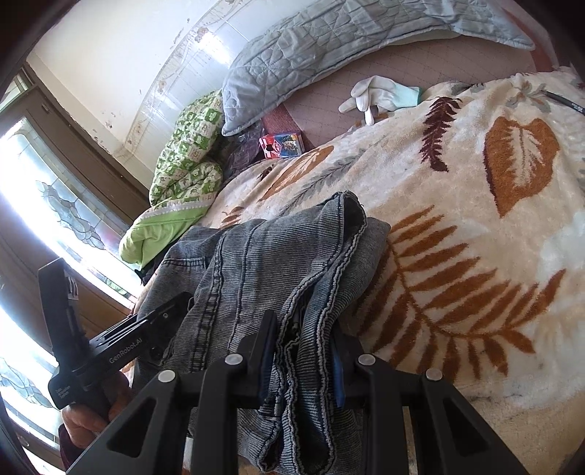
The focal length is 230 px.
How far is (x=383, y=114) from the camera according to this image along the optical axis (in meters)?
0.342

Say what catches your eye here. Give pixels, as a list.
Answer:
- pillow [329, 48]

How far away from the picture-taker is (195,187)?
54.0 cm

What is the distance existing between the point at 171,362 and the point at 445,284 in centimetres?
21.6

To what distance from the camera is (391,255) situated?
6.72 inches

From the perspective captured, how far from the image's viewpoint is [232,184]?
0.533 meters

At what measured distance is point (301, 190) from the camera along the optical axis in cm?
34.1

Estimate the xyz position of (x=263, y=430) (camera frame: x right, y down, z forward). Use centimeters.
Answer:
(-1.7, 8.7, 8.6)

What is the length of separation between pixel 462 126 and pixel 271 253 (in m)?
0.274

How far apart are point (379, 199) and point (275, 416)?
20.9cm

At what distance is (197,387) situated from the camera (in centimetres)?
6.5

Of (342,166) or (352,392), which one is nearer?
(352,392)

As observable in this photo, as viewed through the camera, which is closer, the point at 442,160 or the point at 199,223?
the point at 442,160

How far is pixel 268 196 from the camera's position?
16.26 inches

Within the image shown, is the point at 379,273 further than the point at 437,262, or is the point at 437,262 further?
the point at 379,273

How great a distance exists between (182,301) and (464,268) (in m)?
0.245

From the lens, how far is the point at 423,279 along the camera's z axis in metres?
0.141

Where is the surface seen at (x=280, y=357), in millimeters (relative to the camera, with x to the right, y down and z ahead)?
(-8, 47, 97)
